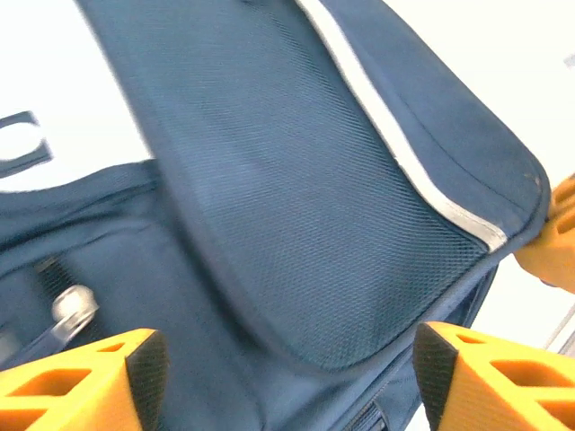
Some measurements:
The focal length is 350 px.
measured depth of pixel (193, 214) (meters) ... 0.15
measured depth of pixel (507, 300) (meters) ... 0.31
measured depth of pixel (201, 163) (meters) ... 0.16
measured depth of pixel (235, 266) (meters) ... 0.15
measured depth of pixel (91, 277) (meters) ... 0.15
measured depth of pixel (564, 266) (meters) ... 0.13
